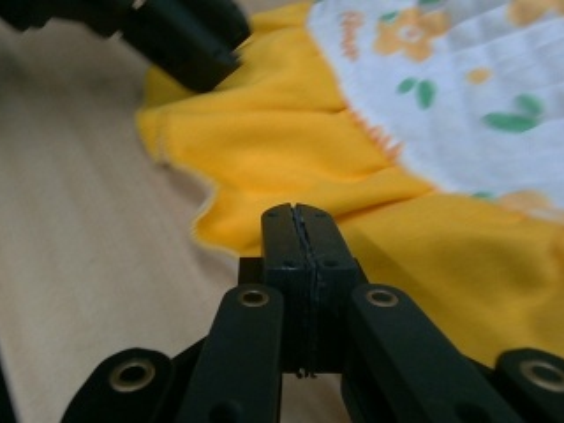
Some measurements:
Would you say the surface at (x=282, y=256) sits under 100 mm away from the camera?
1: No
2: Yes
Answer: 2
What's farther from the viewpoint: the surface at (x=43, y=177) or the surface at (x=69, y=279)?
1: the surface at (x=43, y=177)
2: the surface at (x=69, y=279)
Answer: 1
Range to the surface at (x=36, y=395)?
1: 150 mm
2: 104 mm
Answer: 2
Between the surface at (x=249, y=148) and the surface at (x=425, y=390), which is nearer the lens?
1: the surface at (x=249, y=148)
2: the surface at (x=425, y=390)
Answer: 2
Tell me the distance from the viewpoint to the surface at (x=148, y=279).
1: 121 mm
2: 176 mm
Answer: 1
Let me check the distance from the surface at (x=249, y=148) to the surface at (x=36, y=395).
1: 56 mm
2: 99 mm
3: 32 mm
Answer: 2
